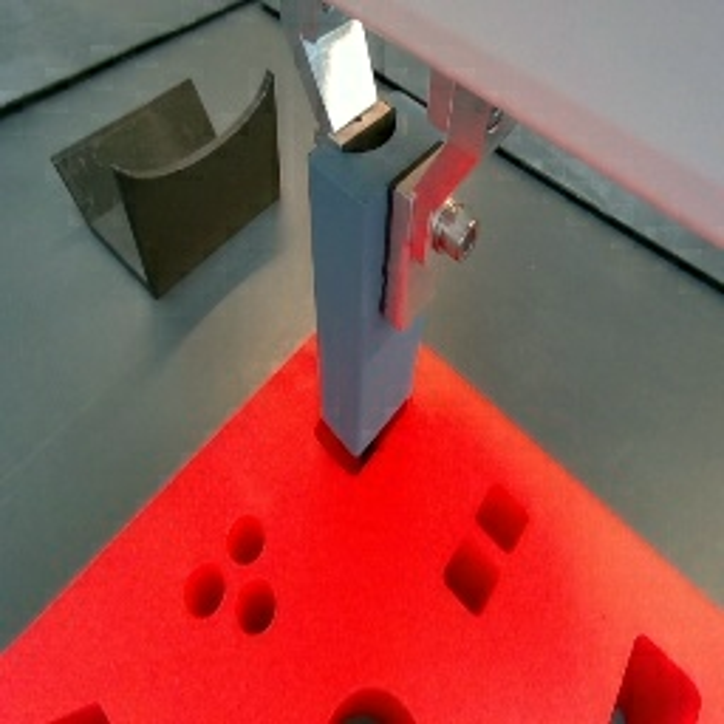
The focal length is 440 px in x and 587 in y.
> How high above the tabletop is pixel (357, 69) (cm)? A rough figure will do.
16
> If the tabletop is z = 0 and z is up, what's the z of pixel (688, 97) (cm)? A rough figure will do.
20
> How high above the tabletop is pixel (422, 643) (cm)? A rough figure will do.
5
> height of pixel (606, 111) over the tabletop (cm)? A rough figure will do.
19
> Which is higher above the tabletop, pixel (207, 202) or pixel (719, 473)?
pixel (207, 202)
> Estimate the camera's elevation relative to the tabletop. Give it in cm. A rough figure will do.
22
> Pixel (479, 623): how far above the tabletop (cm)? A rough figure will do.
5
